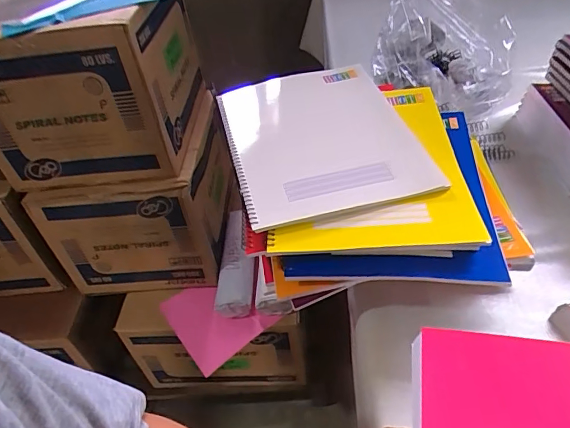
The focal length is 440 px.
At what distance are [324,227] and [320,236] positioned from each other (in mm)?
13

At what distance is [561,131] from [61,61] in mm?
732

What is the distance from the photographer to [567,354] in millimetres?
256

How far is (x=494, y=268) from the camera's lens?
0.391 meters

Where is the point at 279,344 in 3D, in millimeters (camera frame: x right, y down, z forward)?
(-13, 288, 968)

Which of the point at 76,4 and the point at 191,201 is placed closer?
the point at 76,4

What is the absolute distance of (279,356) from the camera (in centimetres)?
100.4

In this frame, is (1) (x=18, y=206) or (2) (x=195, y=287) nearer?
(1) (x=18, y=206)

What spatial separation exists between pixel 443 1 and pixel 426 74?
127 mm

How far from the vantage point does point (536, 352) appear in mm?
261

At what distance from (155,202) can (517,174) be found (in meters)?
0.617

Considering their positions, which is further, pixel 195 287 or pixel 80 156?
pixel 195 287

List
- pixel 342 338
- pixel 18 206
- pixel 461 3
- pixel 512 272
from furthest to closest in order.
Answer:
pixel 342 338 → pixel 18 206 → pixel 461 3 → pixel 512 272

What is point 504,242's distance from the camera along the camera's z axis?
431 millimetres

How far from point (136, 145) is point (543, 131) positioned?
0.649 m

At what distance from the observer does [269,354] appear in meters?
1.002

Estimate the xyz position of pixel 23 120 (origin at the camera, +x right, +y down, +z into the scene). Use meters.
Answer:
(-0.452, -0.162, 0.756)

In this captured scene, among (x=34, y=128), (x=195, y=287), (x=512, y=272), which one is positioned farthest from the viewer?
(x=195, y=287)

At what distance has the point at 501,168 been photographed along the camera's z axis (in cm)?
61.7

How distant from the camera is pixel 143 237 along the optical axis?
35.43 inches

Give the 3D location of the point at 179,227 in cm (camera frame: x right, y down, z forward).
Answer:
(-21.1, 2.7, 87.6)

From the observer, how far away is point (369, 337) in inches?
16.97

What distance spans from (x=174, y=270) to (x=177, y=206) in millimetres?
182
